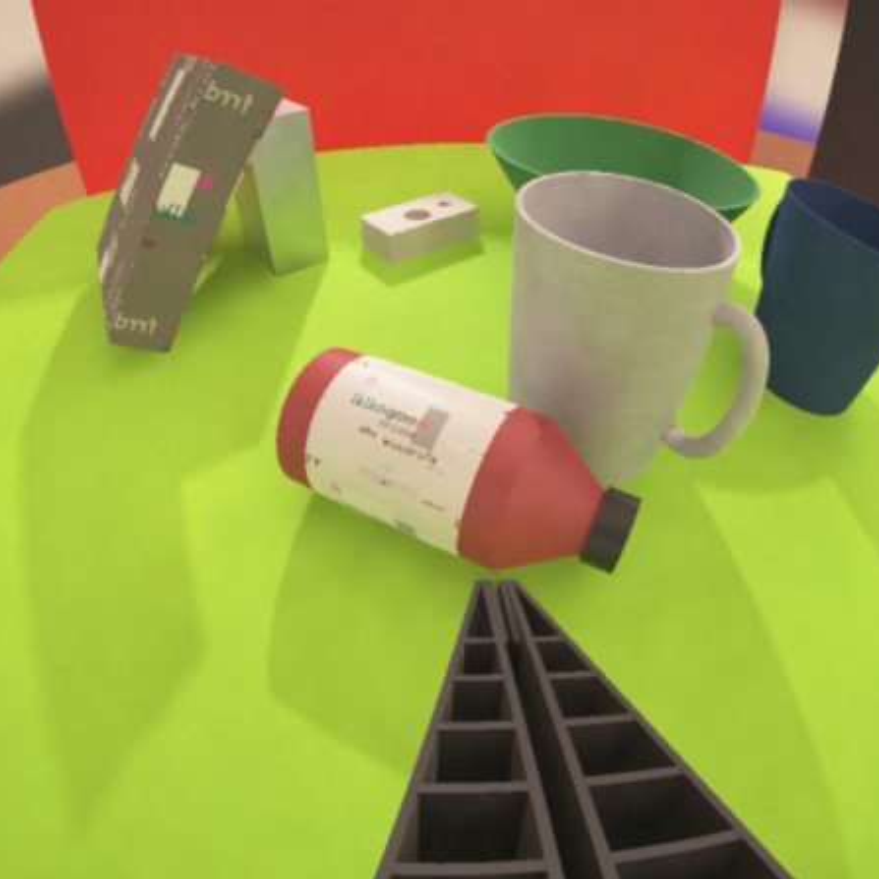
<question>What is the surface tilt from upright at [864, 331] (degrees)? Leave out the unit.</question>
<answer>5</answer>
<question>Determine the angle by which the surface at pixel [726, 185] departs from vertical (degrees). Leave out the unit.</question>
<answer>30</answer>
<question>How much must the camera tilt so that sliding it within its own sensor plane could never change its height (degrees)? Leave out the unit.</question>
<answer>43</answer>
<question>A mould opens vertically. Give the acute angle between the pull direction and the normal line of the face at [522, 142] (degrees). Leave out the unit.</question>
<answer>60</answer>
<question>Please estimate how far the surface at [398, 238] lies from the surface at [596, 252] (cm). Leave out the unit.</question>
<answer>16.7</answer>
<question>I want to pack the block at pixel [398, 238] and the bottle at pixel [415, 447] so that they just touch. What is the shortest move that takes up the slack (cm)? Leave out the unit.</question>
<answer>15.4</answer>
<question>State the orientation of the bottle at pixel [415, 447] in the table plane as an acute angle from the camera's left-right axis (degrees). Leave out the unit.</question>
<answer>28</answer>
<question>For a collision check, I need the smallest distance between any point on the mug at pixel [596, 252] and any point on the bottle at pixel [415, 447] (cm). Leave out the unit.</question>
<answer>0.6</answer>
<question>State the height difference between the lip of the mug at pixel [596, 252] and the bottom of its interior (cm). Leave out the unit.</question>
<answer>11.2</answer>
